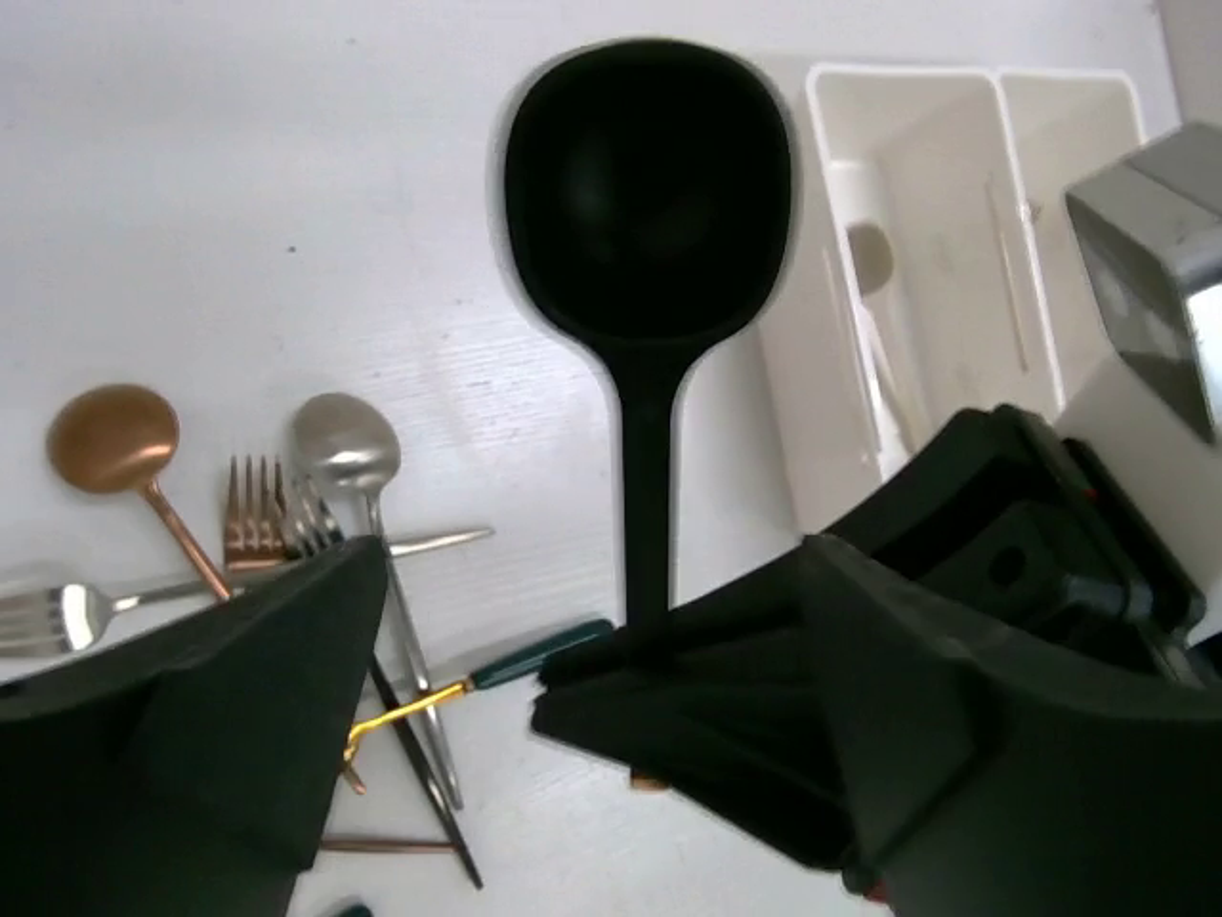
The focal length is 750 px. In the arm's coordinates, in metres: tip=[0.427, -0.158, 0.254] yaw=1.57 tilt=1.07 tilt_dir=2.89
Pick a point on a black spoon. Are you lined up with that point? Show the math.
Black spoon: pixel (646, 182)
Where the gripper would land if lowered vertically: (405, 562)
Error right in the picture: about -0.007 m, after correcting for the viewing angle (in raw pixels, the point is right of the landing spot)
Error up in the picture: about 0.056 m
Picture right, in the arm's axes = (cos(yaw), sin(yaw)) = (cos(1.57), sin(1.57)) = (0.001, 1.000)
Picture up, in the arm's axes = (-sin(yaw), cos(yaw)) = (-1.000, 0.001)
Move = error right * picture right + error up * picture up = -0.007 * (0.001, 1.000) + 0.056 * (-1.000, 0.001) = (-0.056, -0.007) m
Goal = tip + move = (0.427, -0.158) + (-0.056, -0.007) = (0.371, -0.165) m
Length of the move = sqrt((-0.056)^2 + (-0.007)^2) = 0.056 m
Lined up (within 0.02 m)? 0.056 >= 0.02, so no
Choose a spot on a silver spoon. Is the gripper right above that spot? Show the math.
Silver spoon: pixel (869, 258)
Where the gripper would land if lowered vertically: (405, 562)
Error right in the picture: about 0.287 m
Error up in the picture: about 0.194 m
Picture right, in the arm's axes = (cos(yaw), sin(yaw)) = (cos(1.57), sin(1.57)) = (0.001, 1.000)
Picture up, in the arm's axes = (-sin(yaw), cos(yaw)) = (-1.000, 0.001)
Move = error right * picture right + error up * picture up = 0.287 * (0.001, 1.000) + 0.194 * (-1.000, 0.001) = (-0.194, 0.287) m
Goal = tip + move = (0.427, -0.158) + (-0.194, 0.287) = (0.233, 0.129) m
Length of the move = sqrt((-0.194)^2 + 0.287^2) = 0.346 m
Lined up (within 0.02 m)? 0.346 >= 0.02, so no
